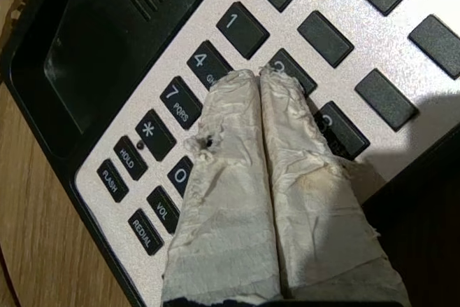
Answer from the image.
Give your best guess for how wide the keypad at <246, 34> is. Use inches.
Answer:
0.4 inches
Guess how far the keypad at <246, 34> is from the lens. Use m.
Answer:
0.133 meters
